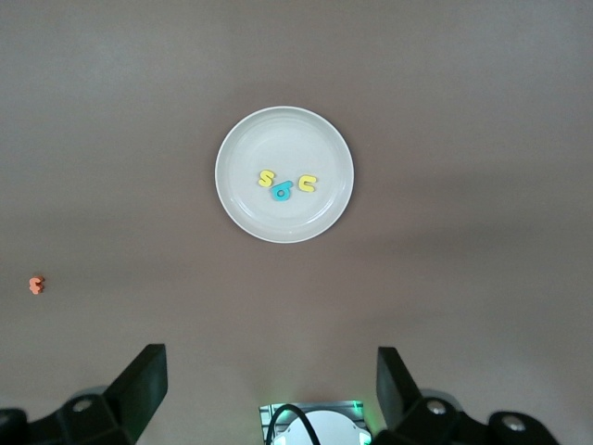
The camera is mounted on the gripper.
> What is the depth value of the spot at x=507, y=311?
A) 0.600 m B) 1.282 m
A)
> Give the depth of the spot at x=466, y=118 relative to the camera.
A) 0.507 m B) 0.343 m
A)
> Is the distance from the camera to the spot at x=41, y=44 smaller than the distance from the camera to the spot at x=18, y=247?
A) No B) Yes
B)
